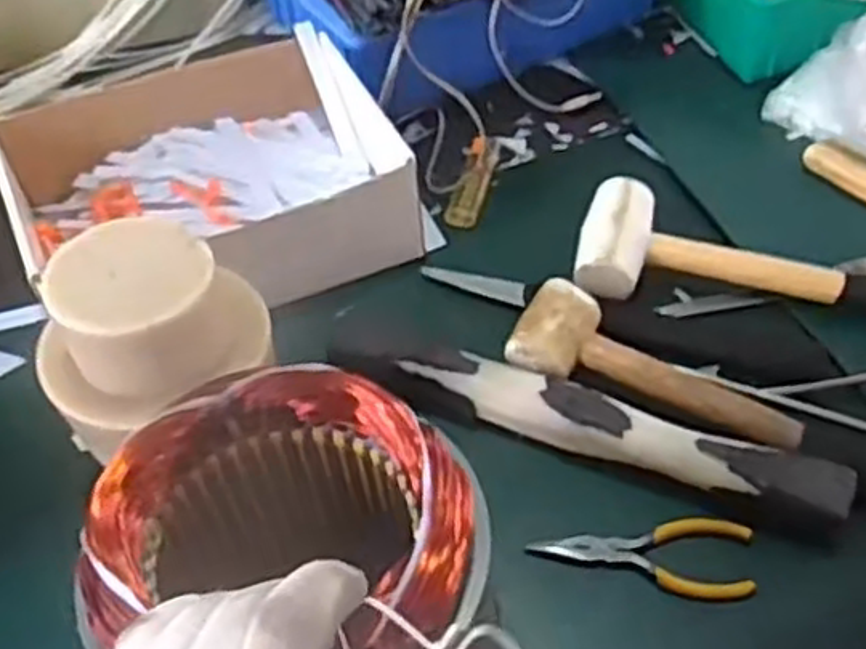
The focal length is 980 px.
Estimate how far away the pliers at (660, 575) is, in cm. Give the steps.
Edge pixels: (533, 542), (750, 541)
Physical size across the view ≈ 11.9 cm
Size in the image = sqrt((750 - 533)^2 + (542 - 541)^2) = 217 px
Depth = focal length * physical size / size in the image = 980 * 11.9 / 217 = 53.7 cm
